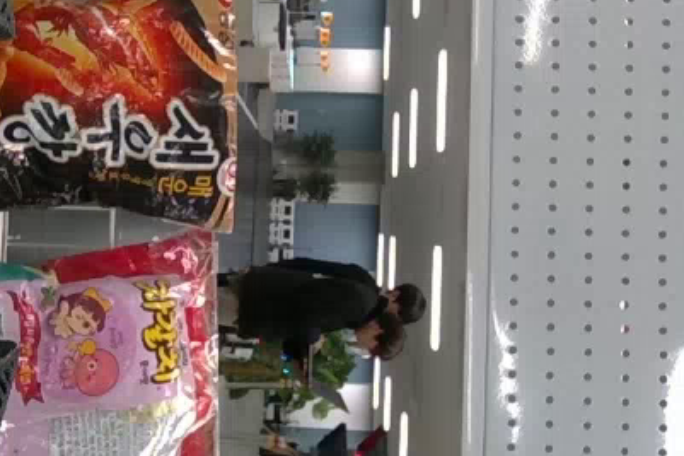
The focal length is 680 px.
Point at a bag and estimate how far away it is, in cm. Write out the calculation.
Pixel: (104, 106)
Edge pixels: (72, 2), (75, 202)
Size in pixels = √((75 - 72)² + (202 - 2)²) = 200 px
Physical size ≈ 12.3 cm
Distance from the camera = focal length · physical size / size in pixels = 680 · 12.3 / 200 = 41.8 cm
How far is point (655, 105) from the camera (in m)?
0.452
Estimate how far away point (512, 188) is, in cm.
45.3
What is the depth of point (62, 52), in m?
0.396
